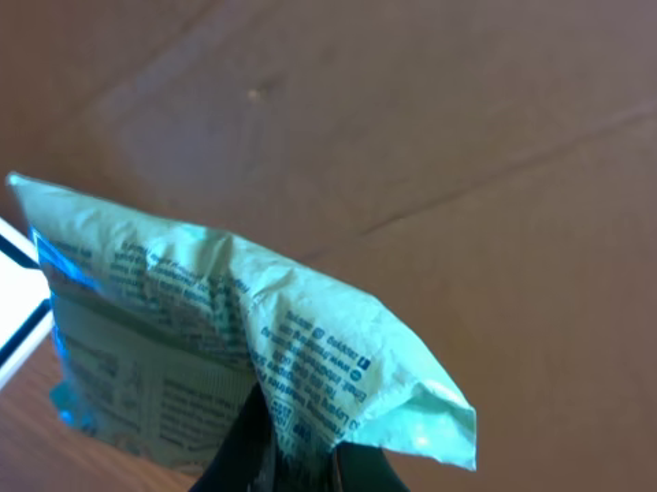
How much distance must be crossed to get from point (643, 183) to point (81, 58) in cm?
30.1

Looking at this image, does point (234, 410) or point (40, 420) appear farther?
point (40, 420)

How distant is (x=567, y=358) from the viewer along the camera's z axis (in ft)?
0.940

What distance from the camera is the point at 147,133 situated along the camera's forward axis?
24.7 centimetres

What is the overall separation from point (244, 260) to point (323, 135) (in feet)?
0.525

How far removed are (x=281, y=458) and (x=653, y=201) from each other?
0.792ft

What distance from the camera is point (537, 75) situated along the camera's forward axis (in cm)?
21.0

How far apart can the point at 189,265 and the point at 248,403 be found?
0.030m

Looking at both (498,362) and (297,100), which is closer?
(297,100)

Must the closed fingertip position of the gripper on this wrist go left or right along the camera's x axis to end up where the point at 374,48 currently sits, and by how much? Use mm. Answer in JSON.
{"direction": "right", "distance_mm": 26}

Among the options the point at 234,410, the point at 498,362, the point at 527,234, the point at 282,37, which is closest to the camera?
the point at 234,410

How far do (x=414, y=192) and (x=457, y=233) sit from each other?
0.115ft

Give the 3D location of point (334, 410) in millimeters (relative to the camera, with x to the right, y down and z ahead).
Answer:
(1, 26, 71)

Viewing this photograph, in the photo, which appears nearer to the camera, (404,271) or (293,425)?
(293,425)

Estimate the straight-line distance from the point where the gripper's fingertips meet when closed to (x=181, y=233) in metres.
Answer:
0.047

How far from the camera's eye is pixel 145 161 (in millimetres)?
256

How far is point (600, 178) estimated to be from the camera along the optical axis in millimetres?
230

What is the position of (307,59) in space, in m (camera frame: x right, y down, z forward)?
(-0.011, -0.092, 0.218)

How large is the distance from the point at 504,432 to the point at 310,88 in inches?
10.70

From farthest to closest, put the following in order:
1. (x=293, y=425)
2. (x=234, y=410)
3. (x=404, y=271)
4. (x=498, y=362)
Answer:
(x=498, y=362) > (x=404, y=271) > (x=234, y=410) > (x=293, y=425)

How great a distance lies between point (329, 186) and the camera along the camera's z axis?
0.248m

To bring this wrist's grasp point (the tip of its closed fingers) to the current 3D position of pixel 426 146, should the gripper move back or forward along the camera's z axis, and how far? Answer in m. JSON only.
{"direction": "forward", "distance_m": 0.137}

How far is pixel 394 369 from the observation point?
0.071m

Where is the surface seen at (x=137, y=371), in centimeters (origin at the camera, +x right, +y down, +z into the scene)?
(-4.7, 3.1, 10.8)

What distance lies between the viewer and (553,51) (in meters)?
0.204

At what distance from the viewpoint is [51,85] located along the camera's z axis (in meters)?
0.243

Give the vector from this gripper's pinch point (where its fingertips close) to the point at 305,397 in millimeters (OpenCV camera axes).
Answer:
(1, -9, -22)
